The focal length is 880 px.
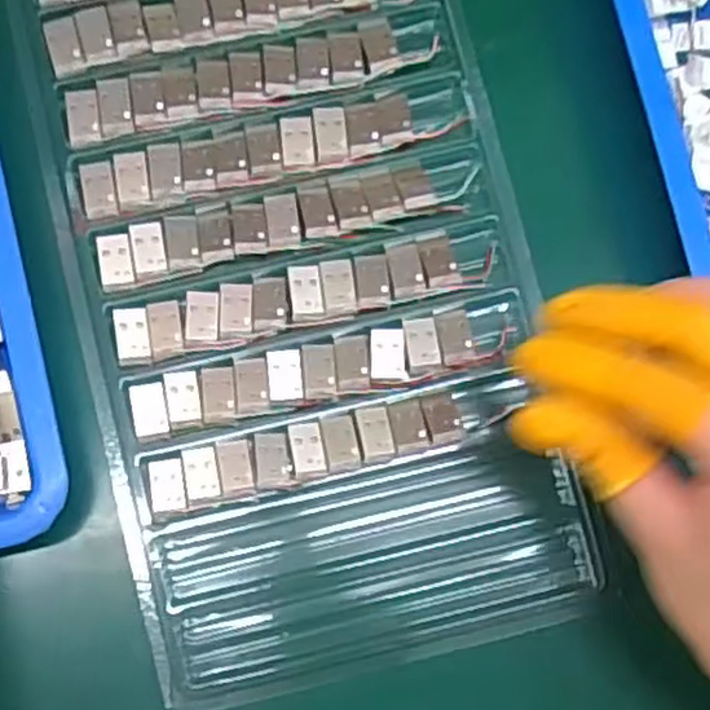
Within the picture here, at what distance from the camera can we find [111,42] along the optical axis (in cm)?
33.6

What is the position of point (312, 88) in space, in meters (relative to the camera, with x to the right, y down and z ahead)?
(-0.016, -0.098, 0.340)

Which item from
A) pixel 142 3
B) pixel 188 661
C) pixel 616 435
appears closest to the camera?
pixel 616 435

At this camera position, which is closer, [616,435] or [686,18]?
[616,435]

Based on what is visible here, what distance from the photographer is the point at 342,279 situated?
325 millimetres

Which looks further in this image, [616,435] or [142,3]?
[142,3]

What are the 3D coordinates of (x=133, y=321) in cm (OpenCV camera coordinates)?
(-7.9, -1.2, 31.4)

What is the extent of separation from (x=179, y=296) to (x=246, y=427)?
0.053m

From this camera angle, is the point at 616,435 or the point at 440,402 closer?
the point at 616,435

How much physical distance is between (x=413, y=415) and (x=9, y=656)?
0.562 ft

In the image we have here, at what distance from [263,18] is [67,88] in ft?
0.252

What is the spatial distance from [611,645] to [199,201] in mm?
219

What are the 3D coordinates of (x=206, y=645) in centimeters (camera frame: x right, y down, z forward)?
(-5.2, 10.2, 29.8)

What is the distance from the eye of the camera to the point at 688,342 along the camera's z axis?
0.865ft

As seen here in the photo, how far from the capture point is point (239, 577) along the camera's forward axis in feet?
1.007

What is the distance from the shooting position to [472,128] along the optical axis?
34.6cm

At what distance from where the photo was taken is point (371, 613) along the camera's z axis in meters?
0.314

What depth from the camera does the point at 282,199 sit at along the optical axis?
1.082ft

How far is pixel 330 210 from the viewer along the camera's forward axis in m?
0.329

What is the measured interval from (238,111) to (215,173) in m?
0.026

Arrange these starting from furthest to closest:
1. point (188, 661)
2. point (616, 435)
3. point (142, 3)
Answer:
point (142, 3), point (188, 661), point (616, 435)

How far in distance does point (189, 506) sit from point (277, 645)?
0.196ft

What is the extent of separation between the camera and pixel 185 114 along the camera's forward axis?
334mm
